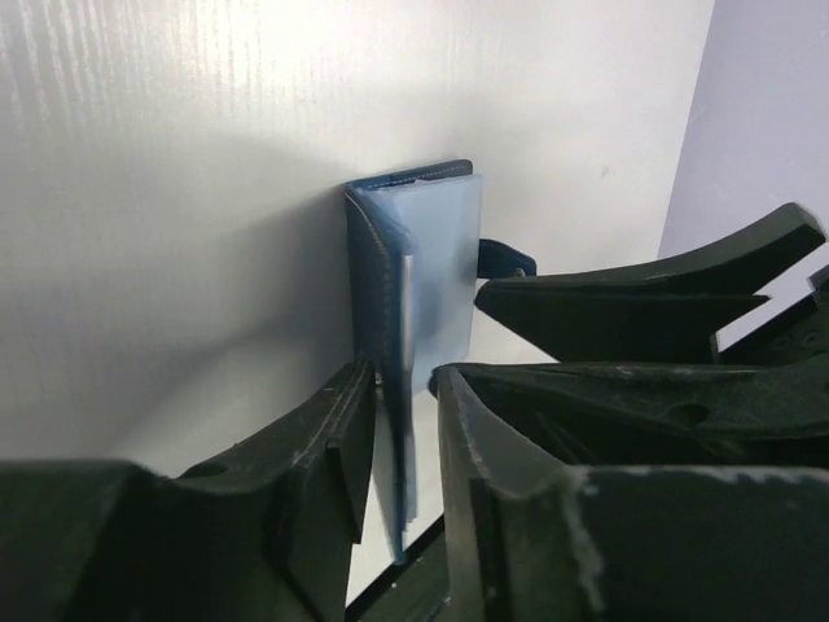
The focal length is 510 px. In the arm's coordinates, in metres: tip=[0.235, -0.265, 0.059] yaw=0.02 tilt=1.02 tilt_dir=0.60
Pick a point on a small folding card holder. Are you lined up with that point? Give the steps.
Small folding card holder: at (435, 206)
Where the gripper would land if lowered straight down: (407, 365)
Error right in the picture ~ 0.065 m
Error up in the picture ~ 0.032 m
Picture right, in the arm's axes = (cos(yaw), sin(yaw)) = (cos(0.02), sin(0.02)) = (1.000, 0.020)
Picture up, in the arm's axes = (-sin(yaw), cos(yaw)) = (-0.020, 1.000)
Move = error right * picture right + error up * picture up = 0.065 * (1.000, 0.020) + 0.032 * (-0.020, 1.000) = (0.064, 0.033) m
Target = tip + move = (0.235, -0.265) + (0.064, 0.033) = (0.299, -0.232) m
Distance to move = sqrt(0.064**2 + 0.033**2) = 0.072 m
Lined up (within 0.02 m)? 0.072 >= 0.02, so no
